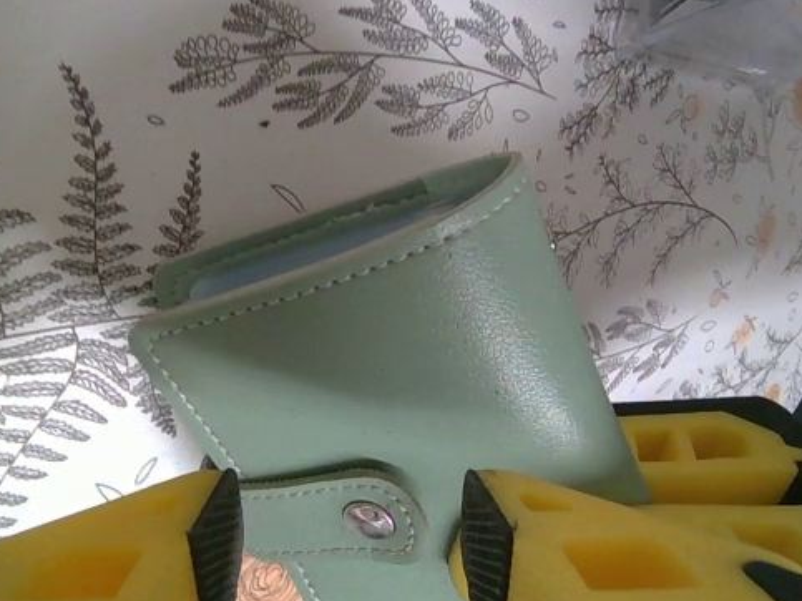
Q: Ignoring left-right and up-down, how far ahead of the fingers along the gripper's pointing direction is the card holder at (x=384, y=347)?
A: 1.8 cm
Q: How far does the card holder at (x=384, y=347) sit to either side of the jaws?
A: 0.5 cm right
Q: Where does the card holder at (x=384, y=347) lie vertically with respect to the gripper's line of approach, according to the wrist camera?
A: 1.4 cm up
